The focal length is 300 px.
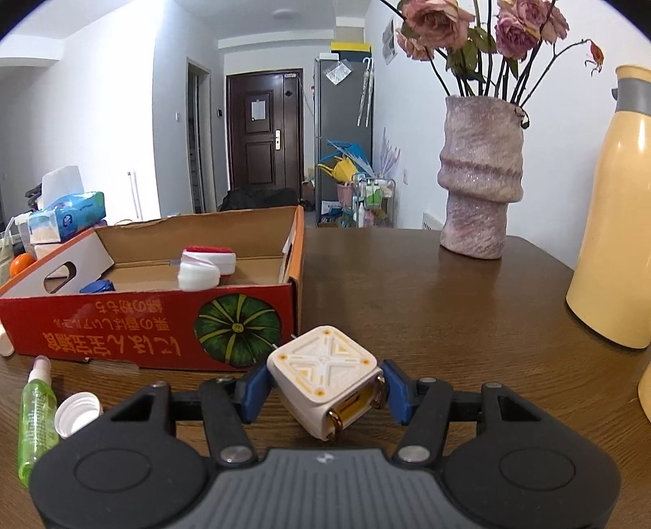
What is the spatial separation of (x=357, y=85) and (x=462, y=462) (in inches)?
121.93

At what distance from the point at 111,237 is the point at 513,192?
596 millimetres

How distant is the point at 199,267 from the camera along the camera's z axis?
16.8cm

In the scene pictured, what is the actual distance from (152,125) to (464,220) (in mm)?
2814

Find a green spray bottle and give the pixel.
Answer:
(36, 414)

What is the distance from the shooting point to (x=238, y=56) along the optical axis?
342.1cm

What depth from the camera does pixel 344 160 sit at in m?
2.40

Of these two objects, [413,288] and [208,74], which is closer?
[413,288]

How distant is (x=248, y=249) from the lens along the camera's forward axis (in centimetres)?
39.6

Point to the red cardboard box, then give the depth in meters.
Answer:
(154, 329), 0.185 meters

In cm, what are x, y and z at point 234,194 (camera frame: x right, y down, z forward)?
(-54.8, -59.1, 167.5)

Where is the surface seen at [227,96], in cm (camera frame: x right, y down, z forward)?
(-153.7, -306.2, 377.9)

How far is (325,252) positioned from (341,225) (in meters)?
2.12

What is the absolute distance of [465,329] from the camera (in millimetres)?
258

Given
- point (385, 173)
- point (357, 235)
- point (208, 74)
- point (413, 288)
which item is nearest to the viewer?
point (413, 288)

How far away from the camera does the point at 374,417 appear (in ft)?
0.57

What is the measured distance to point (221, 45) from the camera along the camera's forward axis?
3.12m

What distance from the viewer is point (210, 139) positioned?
11.449 ft

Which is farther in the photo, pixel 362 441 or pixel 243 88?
pixel 243 88
